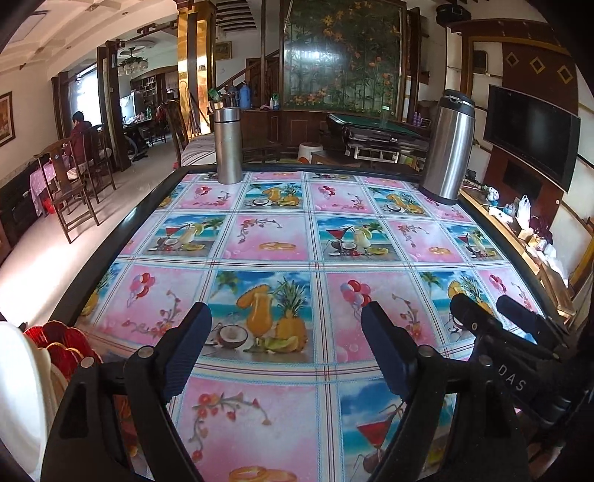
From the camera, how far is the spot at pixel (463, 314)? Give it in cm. Somewhere near 11.6 centimetres.
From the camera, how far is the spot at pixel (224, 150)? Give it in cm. Somewhere near 47.9 centimetres.
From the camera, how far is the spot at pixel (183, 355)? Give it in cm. Somewhere near 7.7 centimetres.
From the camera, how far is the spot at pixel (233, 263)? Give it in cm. Somewhere near 30.7 centimetres.
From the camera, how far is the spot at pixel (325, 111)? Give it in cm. Somewhere near 277.8 centimetres.
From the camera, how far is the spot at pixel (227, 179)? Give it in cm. Somewhere near 51.9 centimetres.
